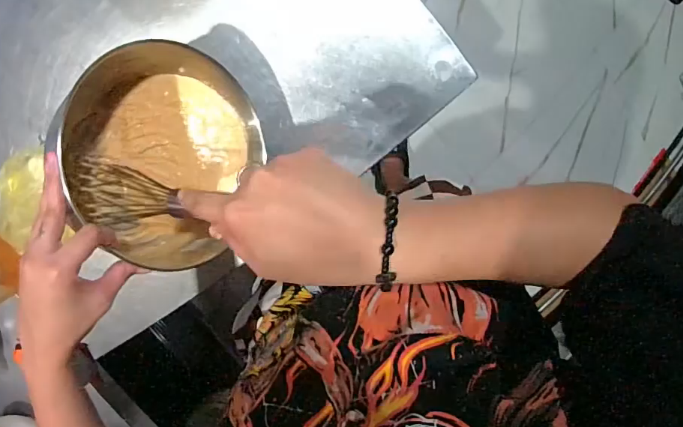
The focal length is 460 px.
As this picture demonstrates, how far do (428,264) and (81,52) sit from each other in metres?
0.462

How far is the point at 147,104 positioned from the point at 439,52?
0.332m

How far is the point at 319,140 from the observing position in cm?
52.2

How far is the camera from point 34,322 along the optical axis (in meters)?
0.286

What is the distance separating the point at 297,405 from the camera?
0.313m

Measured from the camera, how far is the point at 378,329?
35.5cm

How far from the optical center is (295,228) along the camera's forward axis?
0.864 feet

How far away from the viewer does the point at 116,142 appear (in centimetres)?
45.1

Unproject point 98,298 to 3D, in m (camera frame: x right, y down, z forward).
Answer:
(-0.178, 0.069, 0.309)

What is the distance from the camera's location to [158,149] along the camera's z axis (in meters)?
0.453

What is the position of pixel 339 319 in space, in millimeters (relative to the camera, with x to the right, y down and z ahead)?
(2, 89, 388)

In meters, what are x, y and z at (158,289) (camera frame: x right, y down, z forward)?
(-0.230, 0.102, 0.555)

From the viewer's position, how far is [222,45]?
1.609 ft

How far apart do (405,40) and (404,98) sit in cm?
6.5

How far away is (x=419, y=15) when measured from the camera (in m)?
0.482
